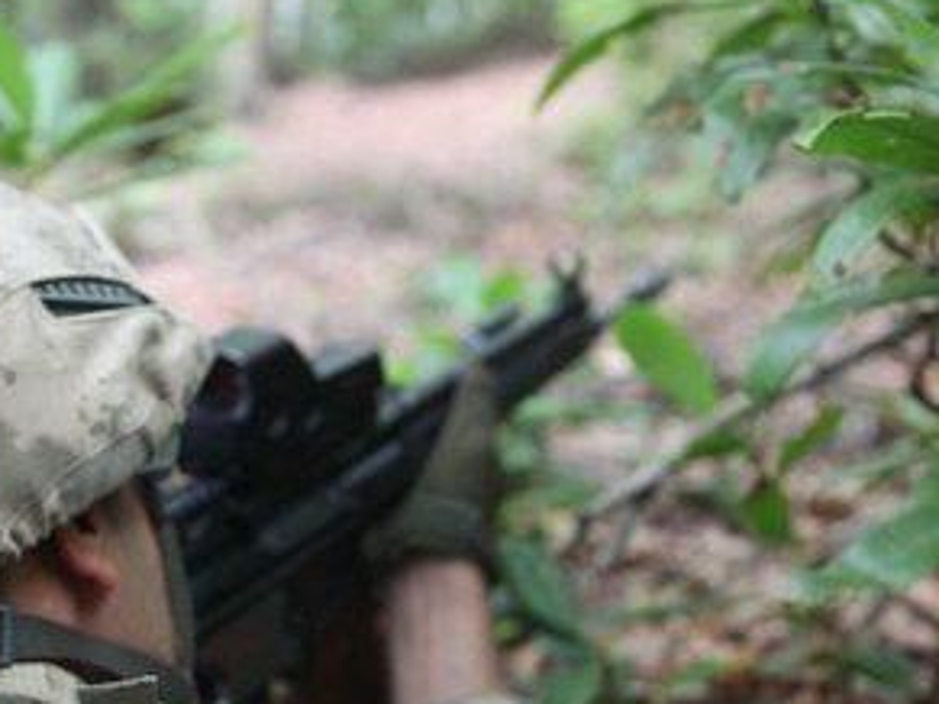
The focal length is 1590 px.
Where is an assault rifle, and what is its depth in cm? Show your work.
Pixel: (324, 473)
Edges: (195, 595), (575, 272)
Size in the image = √((575 − 195)² + (595 − 272)²) = 499 px
True size ≈ 30.3 cm
Depth = focal length × true size ÷ size in the image = 1590 × 30.3 ÷ 499 = 96.5 cm
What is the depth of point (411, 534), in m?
1.031
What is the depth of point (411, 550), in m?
1.037
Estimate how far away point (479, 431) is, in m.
1.075
